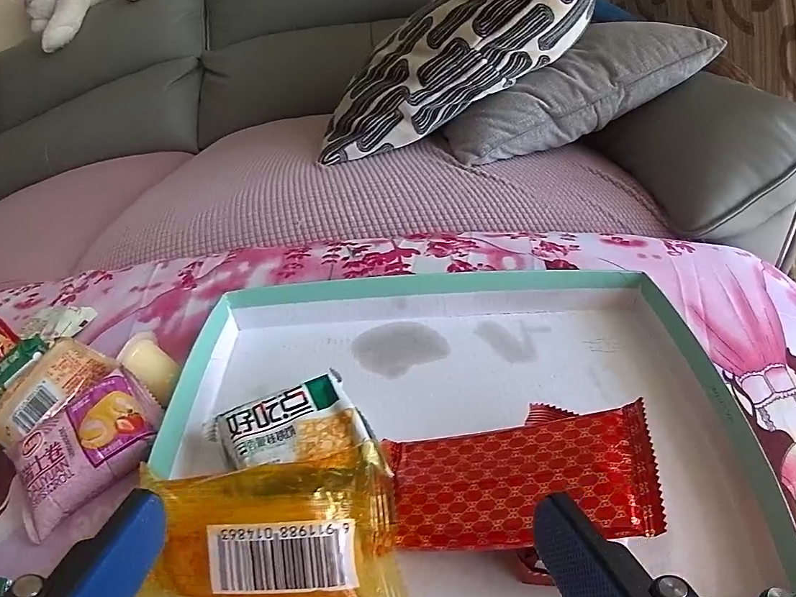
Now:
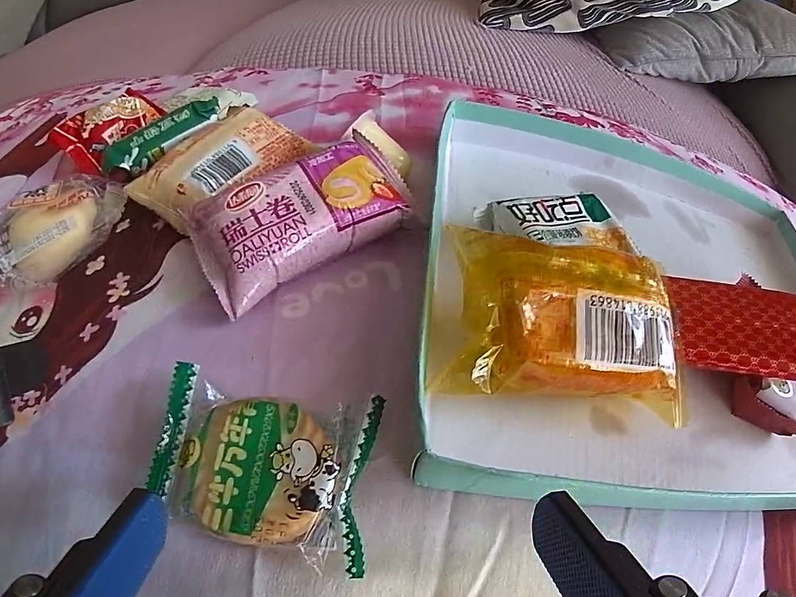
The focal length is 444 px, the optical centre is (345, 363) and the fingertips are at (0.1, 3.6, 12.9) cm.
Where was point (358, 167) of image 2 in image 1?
[107, 406]
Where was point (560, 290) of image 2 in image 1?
[192, 529]
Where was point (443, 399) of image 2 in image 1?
out of view
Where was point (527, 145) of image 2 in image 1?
[311, 315]
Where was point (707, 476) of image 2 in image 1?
out of view
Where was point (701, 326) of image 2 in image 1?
[446, 502]
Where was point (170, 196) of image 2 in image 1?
[3, 436]
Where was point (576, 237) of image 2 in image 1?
[287, 437]
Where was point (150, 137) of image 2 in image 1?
[2, 371]
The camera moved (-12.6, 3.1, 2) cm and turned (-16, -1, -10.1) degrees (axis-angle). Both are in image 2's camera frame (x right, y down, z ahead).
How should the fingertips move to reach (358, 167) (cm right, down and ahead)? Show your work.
In image 1: (107, 406)
Lens distortion: too large to triangulate
Depth by eye ≈ 18.8 cm
Right of the camera ≈ 0.6 cm
Down from the camera ≈ -8.9 cm
From the fingertips = (right, down, depth) - fingertips = (0.6, -8.9, 18.8) - (0.1, 3.6, 12.9) = (0.5, -12.5, 5.9) cm
Between the fingers? no
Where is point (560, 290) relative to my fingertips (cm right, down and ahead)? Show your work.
In image 1: (192, 529)
Lens distortion: too large to triangulate
Depth by eye ≈ 13.0 cm
Right of the camera ≈ 6.9 cm
Down from the camera ≈ -2.4 cm
From the fingertips = (right, down, depth) - fingertips = (6.9, -2.4, 13.0) - (0.1, 3.6, 12.9) = (6.8, -6.0, 0.1) cm
Between the fingers? no
